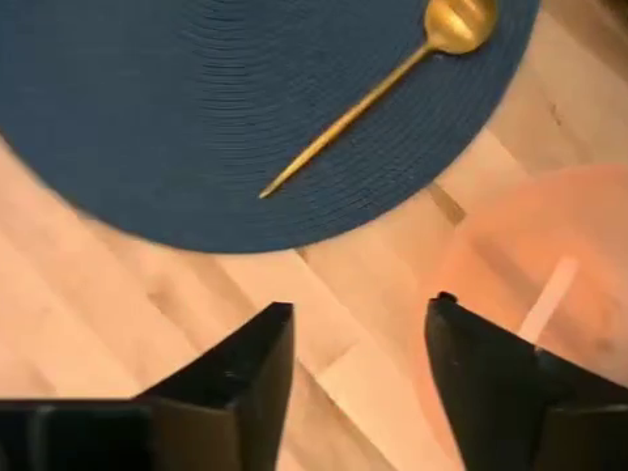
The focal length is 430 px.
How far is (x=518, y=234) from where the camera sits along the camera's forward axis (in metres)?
0.26

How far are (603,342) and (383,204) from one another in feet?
0.54

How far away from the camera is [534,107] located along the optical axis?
255 mm

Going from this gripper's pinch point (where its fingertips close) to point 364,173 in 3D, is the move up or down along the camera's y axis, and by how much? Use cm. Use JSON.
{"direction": "up", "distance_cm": 5.8}

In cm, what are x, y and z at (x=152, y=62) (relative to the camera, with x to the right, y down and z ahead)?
(-10.2, -11.0, 26.9)

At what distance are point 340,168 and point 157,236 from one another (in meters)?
0.12

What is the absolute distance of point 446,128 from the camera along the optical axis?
0.850ft

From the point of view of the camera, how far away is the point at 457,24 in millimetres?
242

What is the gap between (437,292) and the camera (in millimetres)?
265

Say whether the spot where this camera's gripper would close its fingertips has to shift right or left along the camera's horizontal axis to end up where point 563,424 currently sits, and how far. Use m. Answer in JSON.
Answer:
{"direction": "right", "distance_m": 0.019}

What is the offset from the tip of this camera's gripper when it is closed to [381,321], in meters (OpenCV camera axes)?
(0.030, 0.036, 0.160)

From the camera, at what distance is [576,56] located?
0.25 m

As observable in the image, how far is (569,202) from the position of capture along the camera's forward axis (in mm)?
256

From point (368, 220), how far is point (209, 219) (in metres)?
0.10

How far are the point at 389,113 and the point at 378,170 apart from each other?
0.04m

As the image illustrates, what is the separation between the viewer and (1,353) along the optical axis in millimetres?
287

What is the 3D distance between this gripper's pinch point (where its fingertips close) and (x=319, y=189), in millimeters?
165

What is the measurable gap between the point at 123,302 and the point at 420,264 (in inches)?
7.65

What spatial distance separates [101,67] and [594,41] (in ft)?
1.01

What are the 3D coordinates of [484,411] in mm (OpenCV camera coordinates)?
(31, 31, 74)

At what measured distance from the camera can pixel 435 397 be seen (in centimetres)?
26.9

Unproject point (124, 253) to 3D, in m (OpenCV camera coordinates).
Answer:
(-0.123, 0.011, 0.278)
